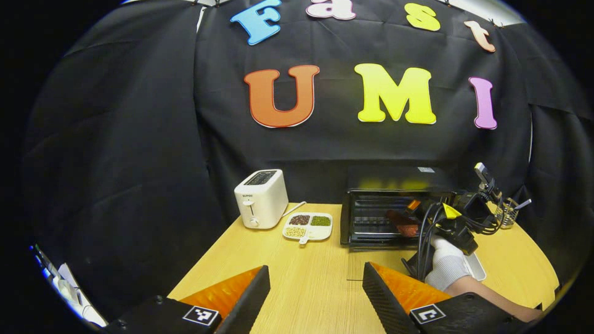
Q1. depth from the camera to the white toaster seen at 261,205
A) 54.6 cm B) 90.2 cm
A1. A

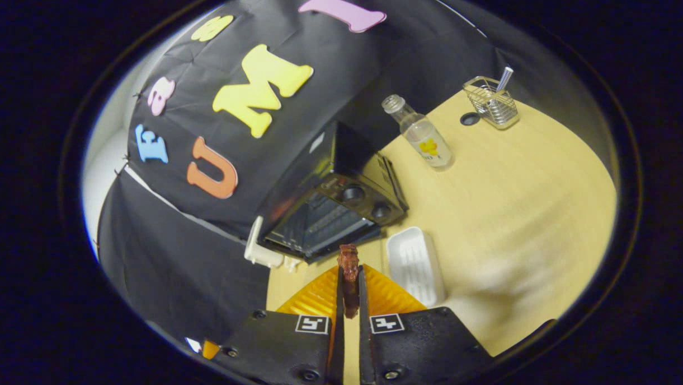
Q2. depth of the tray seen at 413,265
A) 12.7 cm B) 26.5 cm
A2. B

